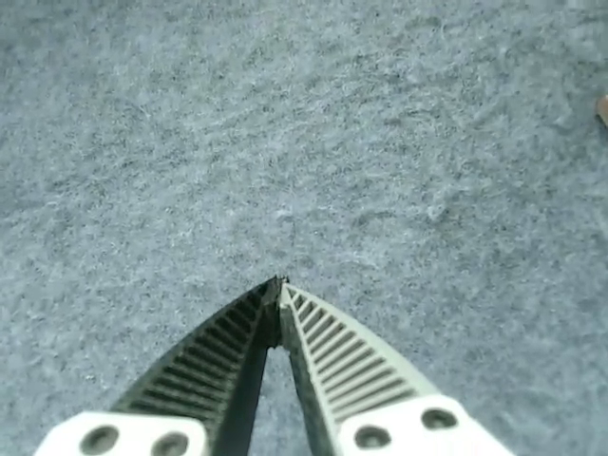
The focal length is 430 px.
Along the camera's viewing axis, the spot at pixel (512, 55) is 15.6 centimetres out.
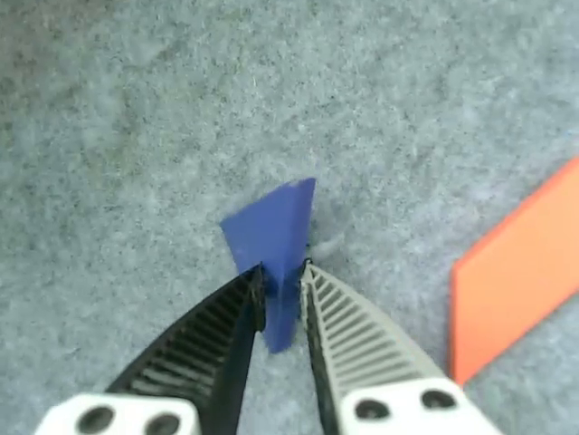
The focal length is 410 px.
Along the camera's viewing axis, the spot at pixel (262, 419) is 12.5 centimetres out.
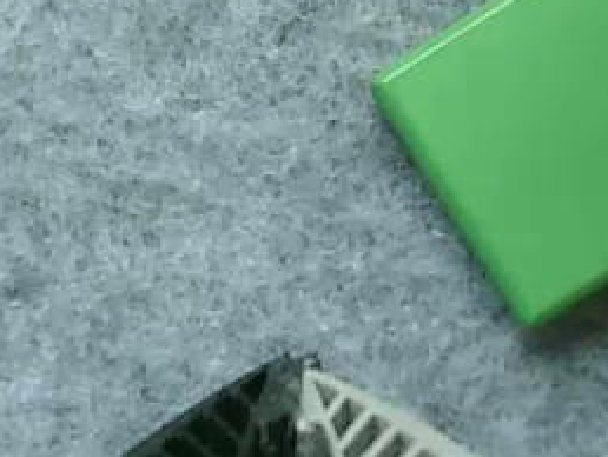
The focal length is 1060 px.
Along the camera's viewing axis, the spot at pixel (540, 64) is 12.2 centimetres out.
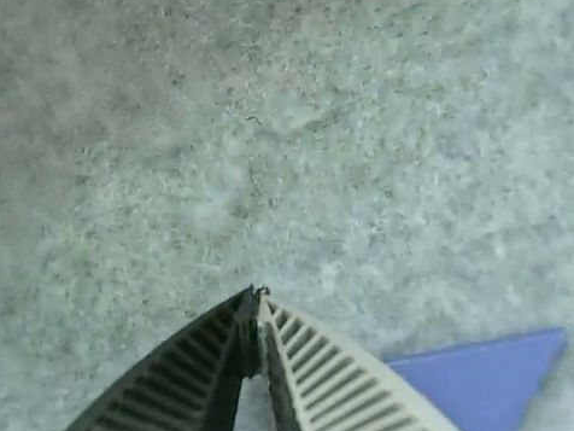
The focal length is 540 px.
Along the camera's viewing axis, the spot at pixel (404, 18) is 14.3 centimetres out.
